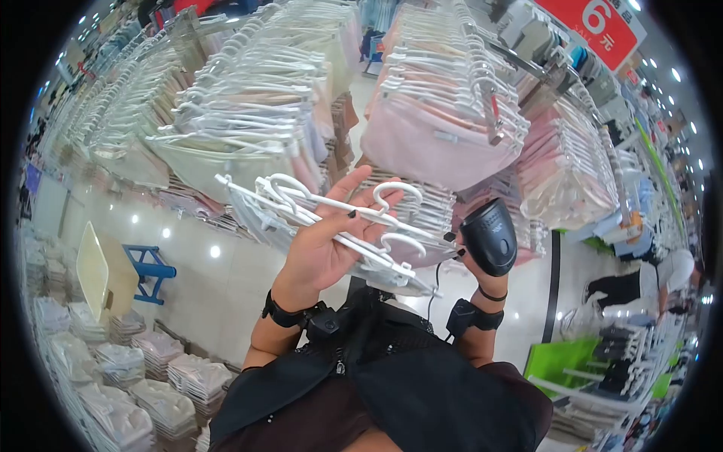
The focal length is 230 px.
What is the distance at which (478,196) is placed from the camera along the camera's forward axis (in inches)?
29.23

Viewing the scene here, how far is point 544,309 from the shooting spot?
1571 millimetres

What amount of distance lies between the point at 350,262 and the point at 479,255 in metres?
0.143

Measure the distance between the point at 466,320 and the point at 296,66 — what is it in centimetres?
49.9

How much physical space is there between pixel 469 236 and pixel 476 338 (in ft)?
0.725

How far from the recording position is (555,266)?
1.670 m

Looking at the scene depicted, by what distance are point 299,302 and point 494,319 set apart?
0.951 feet

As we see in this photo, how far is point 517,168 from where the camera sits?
0.528 m

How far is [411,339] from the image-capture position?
0.270 metres

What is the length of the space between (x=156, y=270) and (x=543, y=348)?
335.7 centimetres

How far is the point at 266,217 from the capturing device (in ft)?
0.887

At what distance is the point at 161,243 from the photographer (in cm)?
132.5

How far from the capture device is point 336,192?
0.802 feet

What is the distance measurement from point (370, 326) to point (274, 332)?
0.456 feet

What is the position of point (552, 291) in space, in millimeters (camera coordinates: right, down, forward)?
(1764, 608, 1619)

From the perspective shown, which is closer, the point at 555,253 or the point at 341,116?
the point at 341,116

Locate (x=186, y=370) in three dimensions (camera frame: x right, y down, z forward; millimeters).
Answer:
(-942, 746, 745)

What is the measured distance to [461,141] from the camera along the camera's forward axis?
0.361 metres

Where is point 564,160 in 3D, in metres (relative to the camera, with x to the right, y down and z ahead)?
(0.427, -0.145, 0.352)
